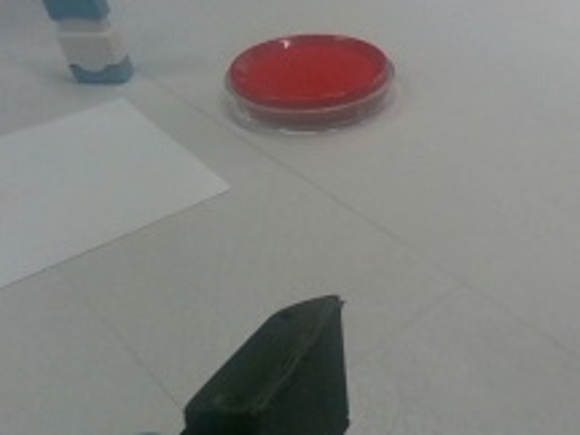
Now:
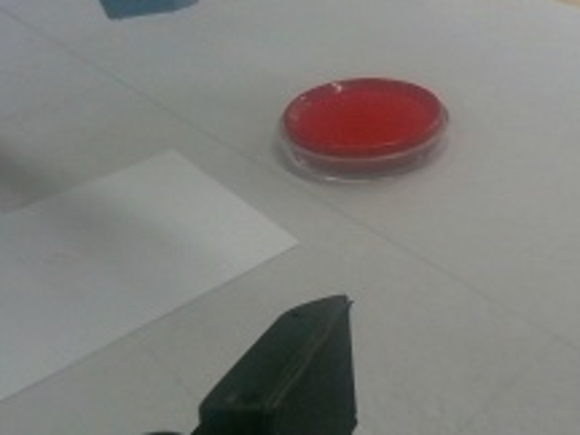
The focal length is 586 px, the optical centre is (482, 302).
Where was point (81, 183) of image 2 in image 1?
[29, 126]
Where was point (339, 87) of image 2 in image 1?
[287, 42]
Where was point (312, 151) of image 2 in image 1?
[254, 102]
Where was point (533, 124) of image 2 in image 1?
[481, 85]
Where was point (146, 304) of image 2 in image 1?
[74, 239]
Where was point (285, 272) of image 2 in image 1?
[213, 214]
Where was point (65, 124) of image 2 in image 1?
[21, 70]
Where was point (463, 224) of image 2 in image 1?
[394, 175]
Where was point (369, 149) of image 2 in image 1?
[308, 100]
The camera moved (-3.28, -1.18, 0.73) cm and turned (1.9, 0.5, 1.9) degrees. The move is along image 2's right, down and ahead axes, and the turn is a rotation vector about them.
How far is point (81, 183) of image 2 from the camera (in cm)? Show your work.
Match in image 1: (29, 126)
Lens distortion: small
Corrected for the turn = (29, 126) rotated by (-1.9, -0.5, -1.9) degrees = (20, 161)
Parallax in x = 20 - 81 = -61 px
Pixels from centre = 20 - 482 = -462 px
Depth = (focal length × move right - pixels from centre × move ahead) / parallax = (586 × (-3.28) - (-462) × 0.73) / (-61) = (-1922.08 - (-337.26)) / (-61) = -1584.82 / (-61) = 26.0 cm
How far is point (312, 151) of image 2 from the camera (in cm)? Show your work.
Match in image 1: (254, 102)
Lens distortion: small
Corrected for the turn = (254, 102) rotated by (-1.9, -0.5, -1.9) degrees = (244, 130)
Parallax in x = 244 - 312 = -68 px
Pixels from centre = 244 - 482 = -238 px
Depth = (focal length × move right - pixels from centre × move ahead) / parallax = (586 × (-3.28) - (-238) × 0.73) / (-68) = (-1922.08 - (-173.74)) / (-68) = -1748.34 / (-68) = 25.7 cm
